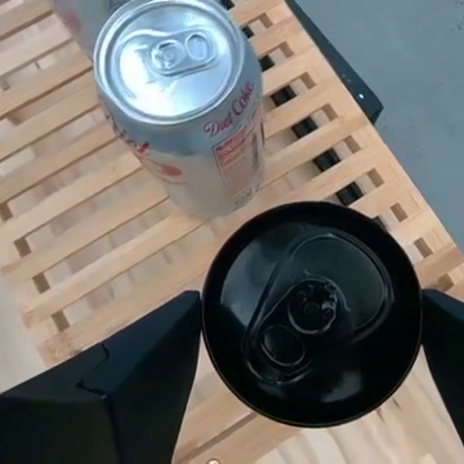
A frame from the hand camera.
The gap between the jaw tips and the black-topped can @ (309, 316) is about 0.9 cm.
